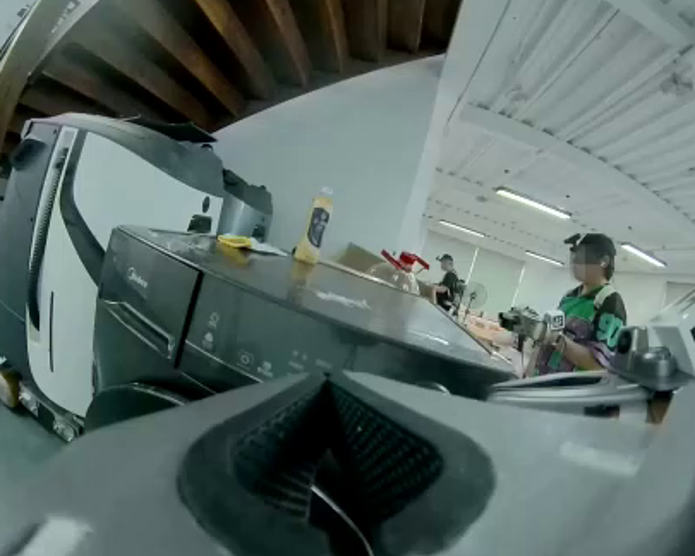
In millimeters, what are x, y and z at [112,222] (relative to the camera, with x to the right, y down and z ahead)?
(-531, -113, 443)

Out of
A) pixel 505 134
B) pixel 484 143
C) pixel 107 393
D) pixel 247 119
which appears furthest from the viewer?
pixel 484 143

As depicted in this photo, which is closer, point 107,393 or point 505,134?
point 107,393

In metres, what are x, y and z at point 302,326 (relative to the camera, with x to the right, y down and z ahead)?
(-0.045, 0.050, 0.261)

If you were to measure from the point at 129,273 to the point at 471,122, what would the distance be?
9.161ft

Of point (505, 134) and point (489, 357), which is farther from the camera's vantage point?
point (505, 134)

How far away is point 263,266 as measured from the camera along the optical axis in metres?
0.406

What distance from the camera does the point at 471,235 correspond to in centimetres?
469.7

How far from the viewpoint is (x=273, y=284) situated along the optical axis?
316 mm

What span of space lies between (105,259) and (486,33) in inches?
81.90

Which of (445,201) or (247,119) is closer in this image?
(247,119)

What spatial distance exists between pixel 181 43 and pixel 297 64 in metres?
0.664

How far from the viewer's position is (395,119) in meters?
1.421

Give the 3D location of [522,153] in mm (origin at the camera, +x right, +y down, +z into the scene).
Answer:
(1956, -1301, 2388)

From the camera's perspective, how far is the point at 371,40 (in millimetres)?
1159

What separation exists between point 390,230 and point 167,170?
3.953ft

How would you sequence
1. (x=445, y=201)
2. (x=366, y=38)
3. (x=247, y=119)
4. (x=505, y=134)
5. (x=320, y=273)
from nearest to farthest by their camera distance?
(x=320, y=273) < (x=366, y=38) < (x=247, y=119) < (x=505, y=134) < (x=445, y=201)

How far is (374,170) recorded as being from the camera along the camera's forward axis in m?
1.460

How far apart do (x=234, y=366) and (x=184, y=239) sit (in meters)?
0.255

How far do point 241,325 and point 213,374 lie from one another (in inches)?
2.89

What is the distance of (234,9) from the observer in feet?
2.511

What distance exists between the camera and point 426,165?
1.682 meters

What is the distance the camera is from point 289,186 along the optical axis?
1.499m
